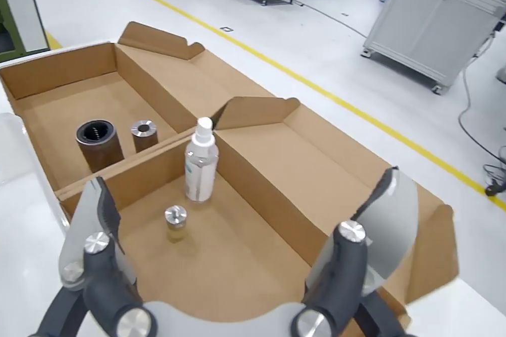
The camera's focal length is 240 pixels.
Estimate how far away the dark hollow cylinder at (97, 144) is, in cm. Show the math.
Real size ~ 4.9 cm
Edges: (81, 152), (117, 135)
Size in the image = sqrt((117 - 81)**2 + (152 - 135)**2) = 40 px
Distance from the camera = focal length * real size / size in the image = 240 * 4.9 / 40 = 29.4 cm
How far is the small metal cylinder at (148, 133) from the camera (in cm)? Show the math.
Real size ~ 3.6 cm
Edges: (133, 138), (157, 131)
Size in the image = sqrt((157 - 133)**2 + (138 - 131)**2) = 25 px
Distance from the camera = focal length * real size / size in the image = 240 * 3.6 / 25 = 34.6 cm
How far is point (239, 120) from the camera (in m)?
0.40
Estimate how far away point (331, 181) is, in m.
0.39
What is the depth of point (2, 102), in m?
0.44
